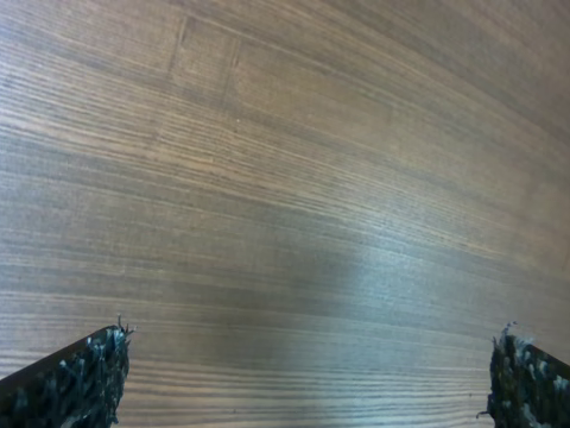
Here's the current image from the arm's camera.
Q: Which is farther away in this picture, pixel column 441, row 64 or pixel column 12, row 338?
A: The farther one is pixel column 441, row 64.
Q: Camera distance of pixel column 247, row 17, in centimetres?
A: The depth is 26.2 centimeters.
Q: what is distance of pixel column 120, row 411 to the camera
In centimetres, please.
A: Looks like 25.9 centimeters.
